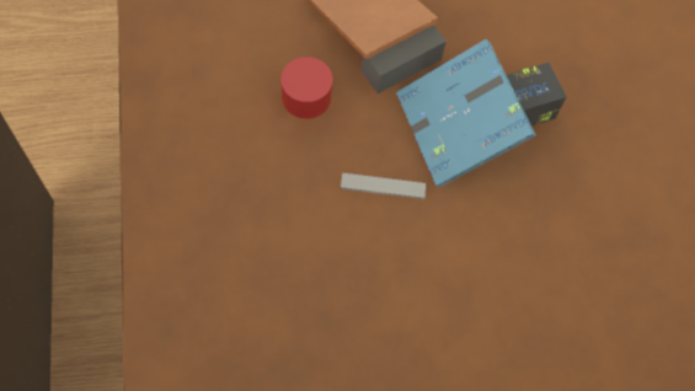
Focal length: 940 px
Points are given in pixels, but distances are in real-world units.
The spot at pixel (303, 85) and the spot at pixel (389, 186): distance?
About 14.8cm

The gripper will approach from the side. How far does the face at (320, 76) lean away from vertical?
About 90°

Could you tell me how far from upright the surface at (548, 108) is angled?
About 1°

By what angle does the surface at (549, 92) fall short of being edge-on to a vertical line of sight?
About 90°

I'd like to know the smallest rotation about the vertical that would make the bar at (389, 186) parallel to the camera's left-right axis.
About 7°

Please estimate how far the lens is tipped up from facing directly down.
About 23°

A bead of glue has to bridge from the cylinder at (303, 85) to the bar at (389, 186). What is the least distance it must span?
About 7.9cm

